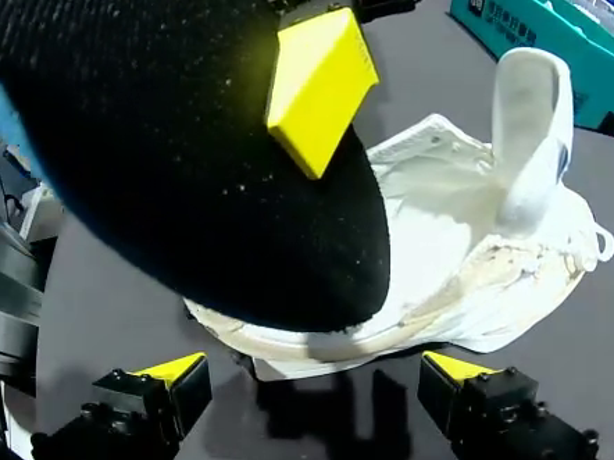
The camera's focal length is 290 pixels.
Input: Find the distance between the spot at (545, 345) and the camera.
Output: 0.158 m
Input: Does the spot at (438, 364) lie farther from the camera than the spot at (191, 452)?
Output: no
Input: Now determine: the spot at (78, 264) or the spot at (184, 374), which is farther from the camera?
Output: the spot at (78, 264)
Input: The spot at (114, 282) closer than 0.4 m to the lens?
Output: yes
Input: Please compute the straight-line distance between the spot at (184, 374) and the spot at (545, 345).
Output: 0.240 m
